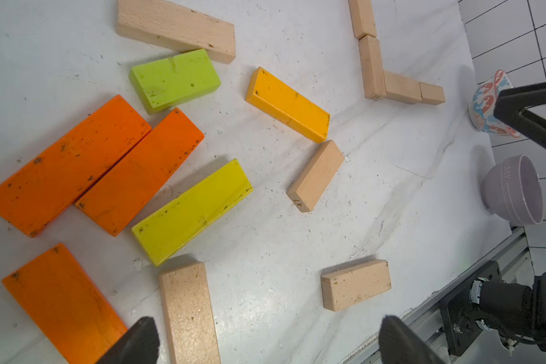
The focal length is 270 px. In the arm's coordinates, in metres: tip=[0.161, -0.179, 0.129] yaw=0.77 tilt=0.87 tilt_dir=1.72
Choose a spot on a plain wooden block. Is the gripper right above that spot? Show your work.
Plain wooden block: at (192, 333)
Going straight down, the gripper lands at: (176, 285)
Gap right in the image ≈ 0.013 m
Gap up in the image ≈ -0.029 m
Image right, in the arm's axes = (cos(yaw), sin(yaw)) = (cos(0.77), sin(0.77)) = (0.718, 0.696)
Image up, in the arm's axes = (-sin(yaw), cos(yaw)) = (-0.696, 0.718)
Move = gap right × image right + gap up × image up = 0.013 × (0.718, 0.696) + (-0.029) × (-0.696, 0.718) = (0.030, -0.012) m
New position = tip + move = (0.161, -0.179) + (0.030, -0.012) = (0.191, -0.191) m
Distance to move = √(0.030² + (-0.012)²) = 0.032 m
Lined up (within 0.02 m)? 0.032 ≥ 0.02, so no
